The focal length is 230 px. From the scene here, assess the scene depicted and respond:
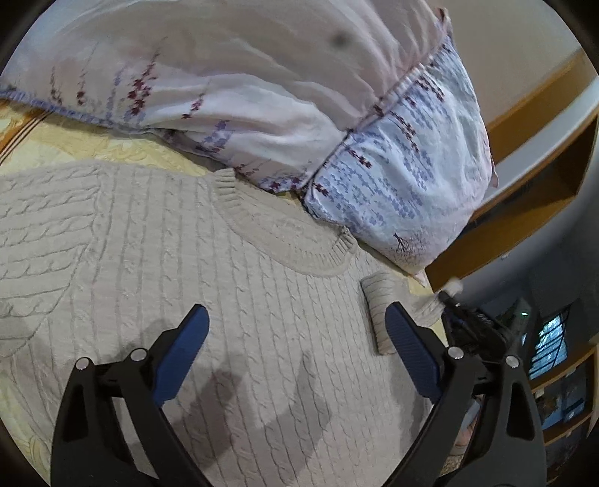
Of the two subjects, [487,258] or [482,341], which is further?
[487,258]

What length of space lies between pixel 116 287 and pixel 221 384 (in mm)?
90

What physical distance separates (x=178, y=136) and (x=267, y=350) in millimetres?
216

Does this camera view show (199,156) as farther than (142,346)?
Yes

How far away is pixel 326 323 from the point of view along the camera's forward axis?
223 mm

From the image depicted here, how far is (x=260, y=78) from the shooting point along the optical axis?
0.167 m

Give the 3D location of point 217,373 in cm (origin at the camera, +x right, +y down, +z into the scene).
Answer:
(-5.3, 8.4, 12.6)

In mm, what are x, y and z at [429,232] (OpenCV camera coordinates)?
(236, -22, 365)

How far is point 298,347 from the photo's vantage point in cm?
18.3

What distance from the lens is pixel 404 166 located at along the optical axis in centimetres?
28.0

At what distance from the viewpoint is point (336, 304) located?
0.816 ft

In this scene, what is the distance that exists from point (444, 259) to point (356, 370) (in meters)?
1.653

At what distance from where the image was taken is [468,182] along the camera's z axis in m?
0.333

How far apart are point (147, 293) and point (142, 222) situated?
2.02 inches

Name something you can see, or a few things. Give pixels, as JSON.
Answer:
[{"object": "beige cable-knit sweater", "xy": [210, 284]}, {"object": "sleeve cuff", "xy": [381, 311]}]

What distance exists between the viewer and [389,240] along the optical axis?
354 millimetres

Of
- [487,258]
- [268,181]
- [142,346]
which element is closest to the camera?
[142,346]

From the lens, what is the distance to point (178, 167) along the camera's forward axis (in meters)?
0.186
